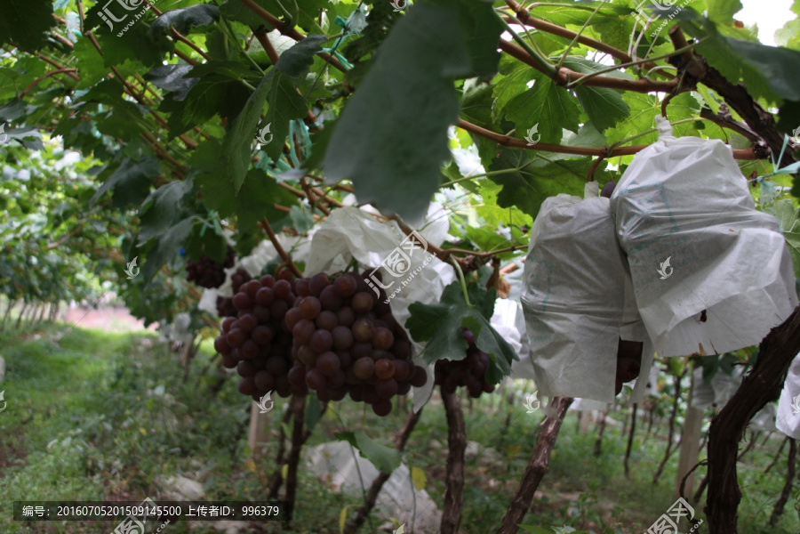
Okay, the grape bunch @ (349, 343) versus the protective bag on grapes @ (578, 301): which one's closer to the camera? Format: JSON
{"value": "protective bag on grapes"}
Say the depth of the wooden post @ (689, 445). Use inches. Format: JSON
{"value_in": 95.1}
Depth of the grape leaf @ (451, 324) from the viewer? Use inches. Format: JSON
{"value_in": 40.1}
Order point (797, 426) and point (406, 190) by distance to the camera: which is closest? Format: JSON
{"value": "point (406, 190)"}
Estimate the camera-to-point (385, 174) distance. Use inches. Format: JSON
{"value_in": 20.1}
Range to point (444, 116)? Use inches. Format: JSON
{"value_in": 20.7}
